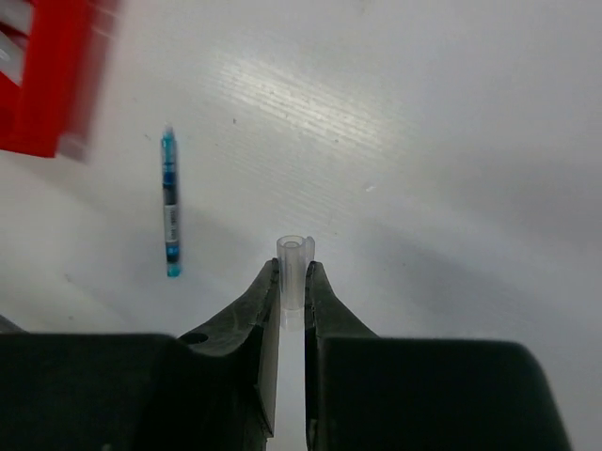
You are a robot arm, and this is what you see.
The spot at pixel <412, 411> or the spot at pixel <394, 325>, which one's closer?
The spot at pixel <412, 411>
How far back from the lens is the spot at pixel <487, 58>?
About 21.7 cm
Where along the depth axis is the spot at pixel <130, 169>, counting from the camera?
About 30.0 cm
